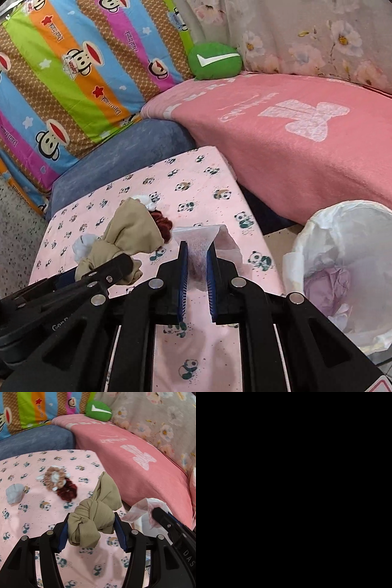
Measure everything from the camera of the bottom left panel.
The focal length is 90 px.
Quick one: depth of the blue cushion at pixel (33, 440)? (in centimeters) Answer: 45.1 cm
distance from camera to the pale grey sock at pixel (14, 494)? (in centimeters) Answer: 18.5 cm
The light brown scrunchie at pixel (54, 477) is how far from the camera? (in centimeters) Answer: 24.6 cm
